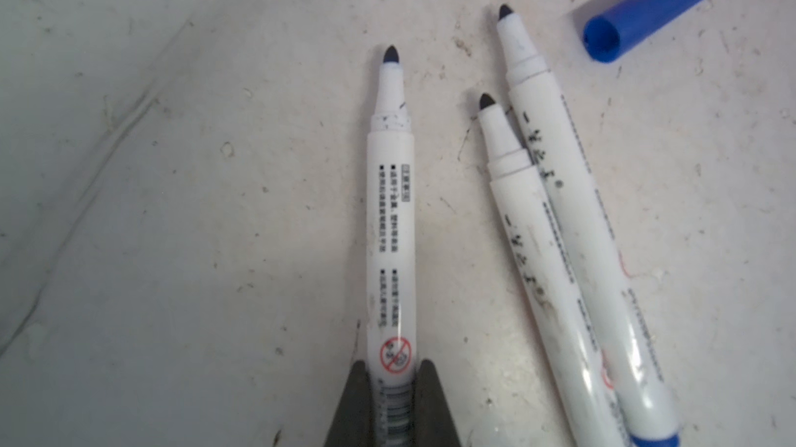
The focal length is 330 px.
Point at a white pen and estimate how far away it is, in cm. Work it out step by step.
Location: (389, 235)
Opposite edges: (366, 268), (415, 268)
Span in the image = 415 - 366 = 49 px
Physical span ≈ 1.3 cm
Distance from the camera = focal length × physical span / span in the image = 330 × 1.3 / 49 = 8.8 cm
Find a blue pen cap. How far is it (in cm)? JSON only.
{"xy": [647, 11], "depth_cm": 9.5}
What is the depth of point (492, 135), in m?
0.10
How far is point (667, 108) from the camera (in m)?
0.10
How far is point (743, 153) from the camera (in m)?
0.10
